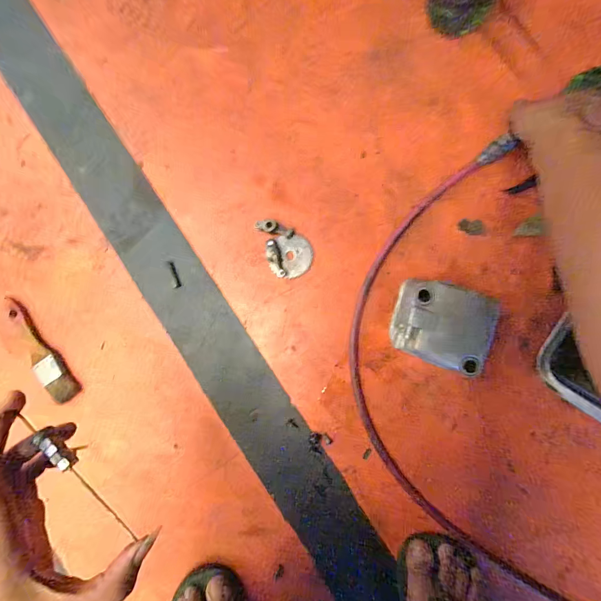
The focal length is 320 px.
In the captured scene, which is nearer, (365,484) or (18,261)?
(365,484)

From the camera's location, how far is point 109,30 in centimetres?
46.0

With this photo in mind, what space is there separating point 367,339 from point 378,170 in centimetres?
23.6

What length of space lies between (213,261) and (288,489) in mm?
334

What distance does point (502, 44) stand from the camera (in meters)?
0.43

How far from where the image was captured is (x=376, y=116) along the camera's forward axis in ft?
1.44

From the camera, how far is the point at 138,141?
459 mm

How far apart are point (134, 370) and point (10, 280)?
0.747ft

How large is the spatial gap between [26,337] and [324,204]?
0.47 m

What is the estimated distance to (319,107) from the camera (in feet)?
1.45

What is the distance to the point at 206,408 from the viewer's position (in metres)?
0.44

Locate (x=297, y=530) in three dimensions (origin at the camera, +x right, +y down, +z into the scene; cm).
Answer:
(-0.5, 31.6, 43.5)

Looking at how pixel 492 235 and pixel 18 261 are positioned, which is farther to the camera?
pixel 18 261

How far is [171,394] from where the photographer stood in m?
0.44

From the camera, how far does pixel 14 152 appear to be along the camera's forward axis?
47.4cm

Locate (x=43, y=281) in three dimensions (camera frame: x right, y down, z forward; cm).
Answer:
(-37.8, -2.8, 46.4)

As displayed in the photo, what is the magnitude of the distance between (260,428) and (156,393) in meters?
0.16

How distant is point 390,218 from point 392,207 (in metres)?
0.02

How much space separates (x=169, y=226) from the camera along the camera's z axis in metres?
0.45

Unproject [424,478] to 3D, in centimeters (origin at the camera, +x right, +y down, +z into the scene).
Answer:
(16.2, 23.3, 41.3)
